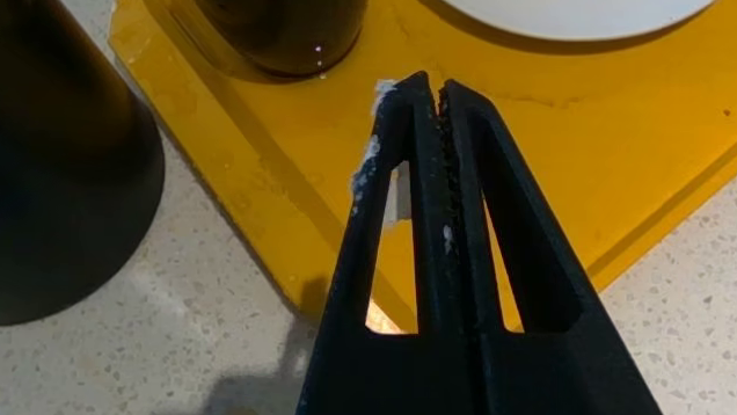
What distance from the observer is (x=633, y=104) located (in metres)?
0.35

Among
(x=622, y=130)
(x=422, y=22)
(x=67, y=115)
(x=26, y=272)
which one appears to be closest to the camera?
(x=67, y=115)

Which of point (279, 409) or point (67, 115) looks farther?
point (279, 409)

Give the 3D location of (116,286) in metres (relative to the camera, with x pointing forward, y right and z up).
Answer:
(0.338, -0.112, -0.035)

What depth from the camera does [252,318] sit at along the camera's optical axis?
32.9cm

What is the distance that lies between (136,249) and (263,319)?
0.226 feet

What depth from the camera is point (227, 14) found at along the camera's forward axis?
1.019ft

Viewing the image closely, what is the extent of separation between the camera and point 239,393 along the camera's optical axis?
0.32 metres

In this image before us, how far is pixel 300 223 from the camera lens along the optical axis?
31.4 cm

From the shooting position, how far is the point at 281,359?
0.32 meters

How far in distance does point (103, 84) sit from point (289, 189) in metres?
0.09

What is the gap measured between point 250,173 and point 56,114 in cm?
8.7

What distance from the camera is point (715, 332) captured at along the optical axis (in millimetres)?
315

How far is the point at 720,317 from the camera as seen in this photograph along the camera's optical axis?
31.8 cm

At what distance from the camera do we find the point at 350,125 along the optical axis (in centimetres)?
35.8

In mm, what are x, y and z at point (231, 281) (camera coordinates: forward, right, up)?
(336, -61, -32)

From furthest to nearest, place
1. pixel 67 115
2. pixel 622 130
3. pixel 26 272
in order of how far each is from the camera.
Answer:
pixel 622 130 → pixel 26 272 → pixel 67 115

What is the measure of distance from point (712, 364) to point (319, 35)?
0.21 m

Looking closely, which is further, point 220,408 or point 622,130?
point 622,130

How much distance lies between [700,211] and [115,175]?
0.25 m

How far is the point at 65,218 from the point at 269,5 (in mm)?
116

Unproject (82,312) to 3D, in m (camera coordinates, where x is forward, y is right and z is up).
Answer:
(0.335, -0.125, -0.045)
